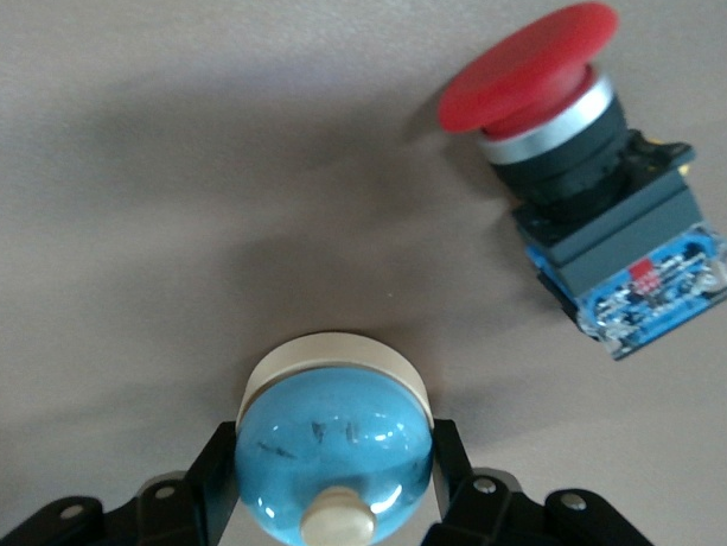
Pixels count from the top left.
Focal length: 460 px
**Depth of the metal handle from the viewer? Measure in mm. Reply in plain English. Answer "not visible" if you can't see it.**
not visible

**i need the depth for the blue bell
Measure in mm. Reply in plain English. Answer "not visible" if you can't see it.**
I'd estimate 121 millimetres.

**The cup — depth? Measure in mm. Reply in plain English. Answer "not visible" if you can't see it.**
not visible

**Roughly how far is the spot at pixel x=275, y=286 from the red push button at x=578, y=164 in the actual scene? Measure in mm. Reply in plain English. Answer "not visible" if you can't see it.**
Close to 85 millimetres.

